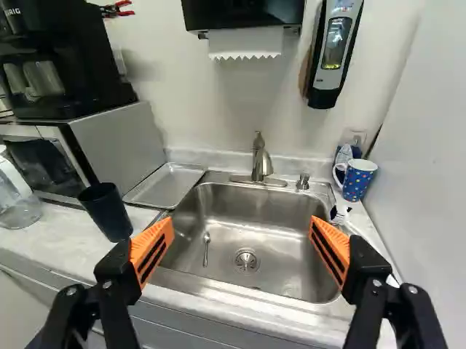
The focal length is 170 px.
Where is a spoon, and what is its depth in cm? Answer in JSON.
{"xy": [207, 250], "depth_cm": 73.4}
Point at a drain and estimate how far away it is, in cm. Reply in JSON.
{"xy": [247, 260], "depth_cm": 70.1}
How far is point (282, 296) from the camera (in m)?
0.390
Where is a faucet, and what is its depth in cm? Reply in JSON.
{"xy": [260, 161], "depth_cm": 53.6}
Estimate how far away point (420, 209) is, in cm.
38.5
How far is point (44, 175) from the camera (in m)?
0.605
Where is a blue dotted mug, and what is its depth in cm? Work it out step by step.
Location: (357, 180)
Endpoints: (342, 194), (359, 159)
Apparent size = √((359 − 342)² + (194 − 159)²) = 39 px
Actual size ≈ 13.9 cm
Depth = focal length × actual size / apparent size = 170 × 13.9 / 39 = 60.6 cm
